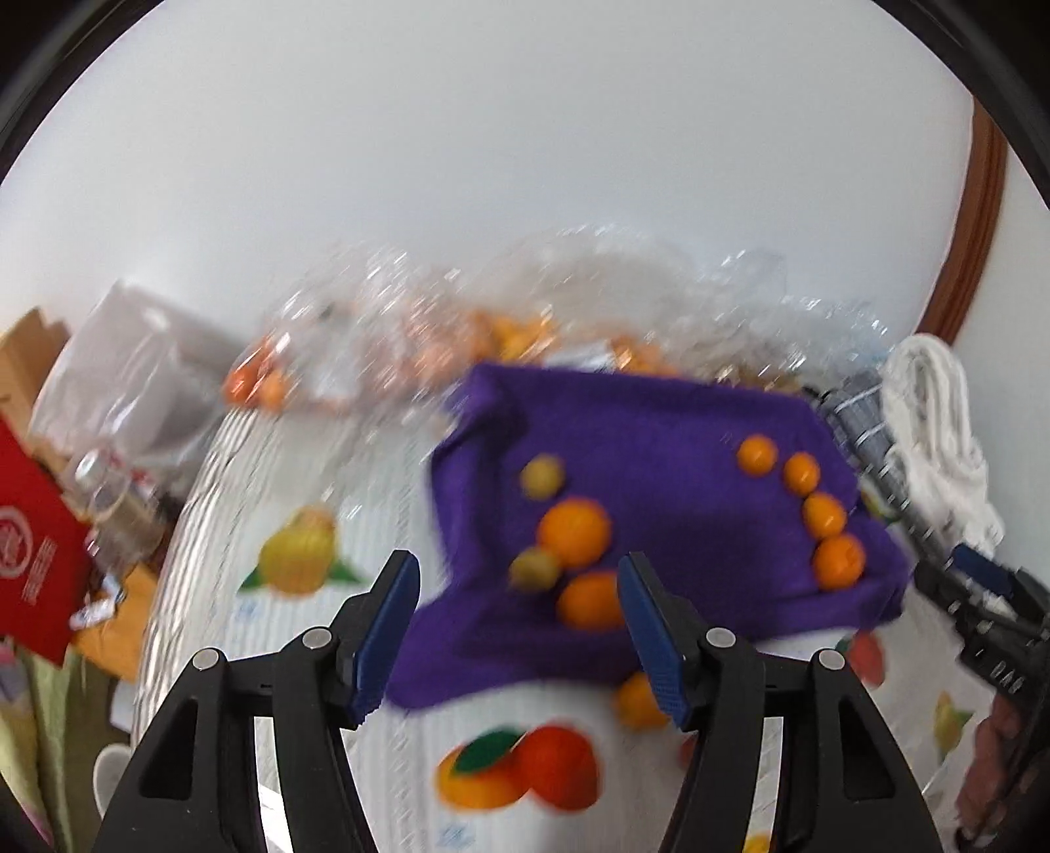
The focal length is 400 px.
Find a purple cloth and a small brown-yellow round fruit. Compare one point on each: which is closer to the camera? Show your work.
Purple cloth: pixel (643, 445), depth ≈ 30.5 cm
Small brown-yellow round fruit: pixel (545, 475), depth ≈ 24.9 cm
Depths: 24.9 < 30.5
Answer: small brown-yellow round fruit
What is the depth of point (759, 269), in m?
0.293
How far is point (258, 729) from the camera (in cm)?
14.4
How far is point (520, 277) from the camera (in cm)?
32.0
